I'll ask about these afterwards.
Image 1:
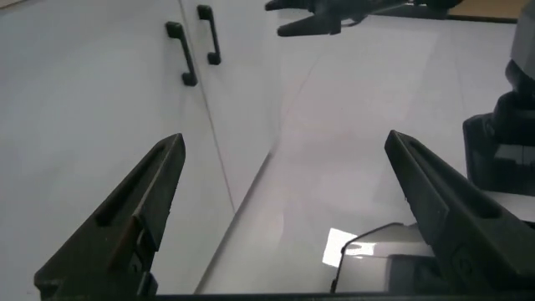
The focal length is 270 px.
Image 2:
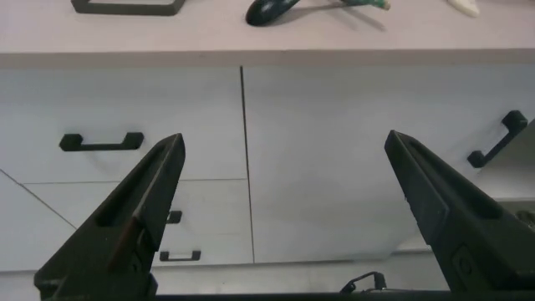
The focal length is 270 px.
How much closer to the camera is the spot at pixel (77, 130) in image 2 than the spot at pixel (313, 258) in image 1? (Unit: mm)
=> 466 millimetres
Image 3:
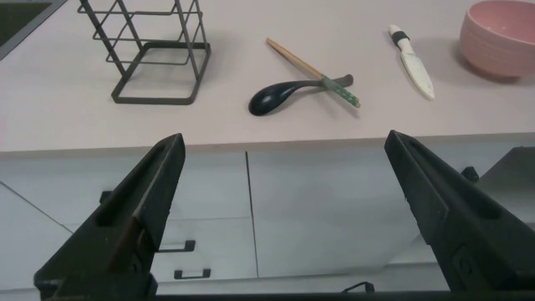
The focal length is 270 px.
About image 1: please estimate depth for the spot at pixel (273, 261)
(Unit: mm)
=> 798 millimetres
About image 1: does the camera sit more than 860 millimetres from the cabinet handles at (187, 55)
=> no
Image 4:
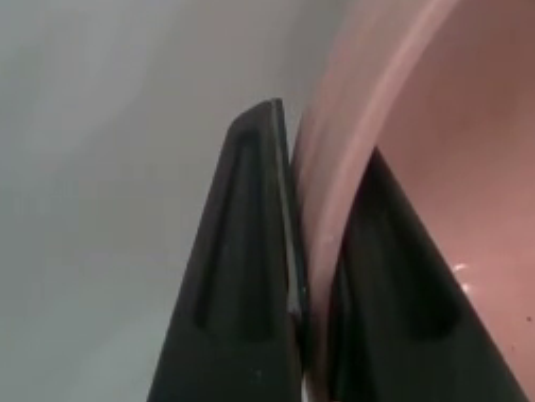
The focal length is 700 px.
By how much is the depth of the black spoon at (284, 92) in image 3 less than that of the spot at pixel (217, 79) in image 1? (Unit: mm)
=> 215 millimetres
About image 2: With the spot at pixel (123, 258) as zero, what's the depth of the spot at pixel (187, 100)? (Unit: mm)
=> 233 millimetres
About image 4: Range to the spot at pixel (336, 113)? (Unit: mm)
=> 90 millimetres
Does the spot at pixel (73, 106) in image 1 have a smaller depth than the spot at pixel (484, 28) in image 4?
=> no
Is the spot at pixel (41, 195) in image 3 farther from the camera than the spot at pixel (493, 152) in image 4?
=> yes
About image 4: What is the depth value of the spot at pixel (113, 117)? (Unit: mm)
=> 144 millimetres
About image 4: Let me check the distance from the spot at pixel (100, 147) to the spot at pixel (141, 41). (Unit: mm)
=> 24 millimetres
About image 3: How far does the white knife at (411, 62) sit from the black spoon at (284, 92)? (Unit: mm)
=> 236 millimetres
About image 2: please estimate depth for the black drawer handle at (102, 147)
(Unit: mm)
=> 334 millimetres
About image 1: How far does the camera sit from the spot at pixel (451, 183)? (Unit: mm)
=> 92 millimetres
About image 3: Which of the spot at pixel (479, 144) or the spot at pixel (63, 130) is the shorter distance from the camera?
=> the spot at pixel (63, 130)
